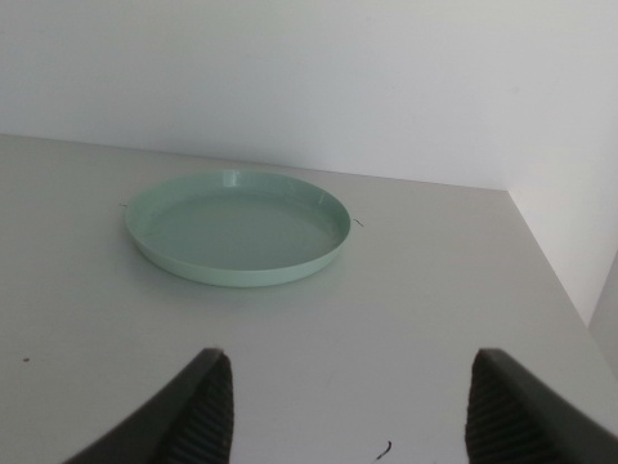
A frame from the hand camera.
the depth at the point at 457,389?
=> 34.9 centimeters
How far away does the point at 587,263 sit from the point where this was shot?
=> 68.4 centimeters
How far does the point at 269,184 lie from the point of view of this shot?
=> 56.3 centimeters
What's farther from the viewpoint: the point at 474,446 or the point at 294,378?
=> The point at 294,378
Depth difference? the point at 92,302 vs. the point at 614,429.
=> 6.8 centimeters
